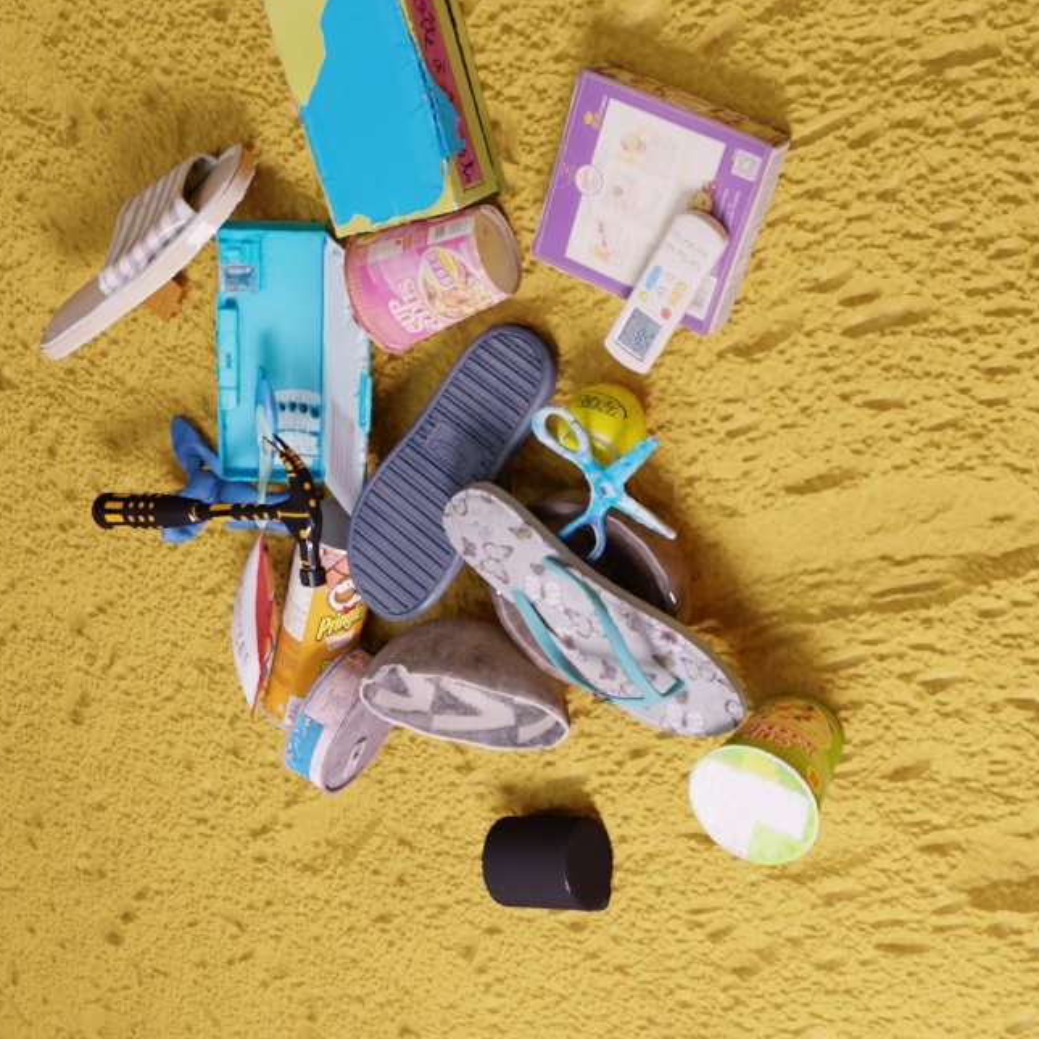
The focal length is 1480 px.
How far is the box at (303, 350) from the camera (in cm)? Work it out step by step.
Edge pixels: (275, 222), (275, 476)
Real span ≈ 21.0 cm
Span in pixels = 476 − 222 = 254 px
Distance from the camera = focal length × real span ÷ span in pixels = 1480 × 21.0 ÷ 254 = 122.4 cm
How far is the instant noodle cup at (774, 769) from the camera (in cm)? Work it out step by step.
Edge pixels: (776, 697), (775, 865)
Real span ≈ 12.5 cm
Span in pixels = √((776 − 775)² + (865 − 697)²) = 168 px
Distance from the camera = focal length × real span ÷ span in pixels = 1480 × 12.5 ÷ 168 = 110.1 cm
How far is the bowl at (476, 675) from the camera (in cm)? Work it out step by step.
Edge pixels: (360, 684), (569, 725)
Real span ≈ 17.7 cm
Span in pixels = √((569 − 360)² + (725 − 684)²) = 213 px
Distance from the camera = focal length × real span ÷ span in pixels = 1480 × 17.7 ÷ 213 = 123.0 cm
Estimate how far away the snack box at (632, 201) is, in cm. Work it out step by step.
Edge pixels: (555, 159), (758, 234)
Real span ≈ 14.9 cm
Span in pixels = √((758 − 555)² + (234 − 159)²) = 216 px
Distance from the camera = focal length × real span ÷ span in pixels = 1480 × 14.9 ÷ 216 = 102.1 cm
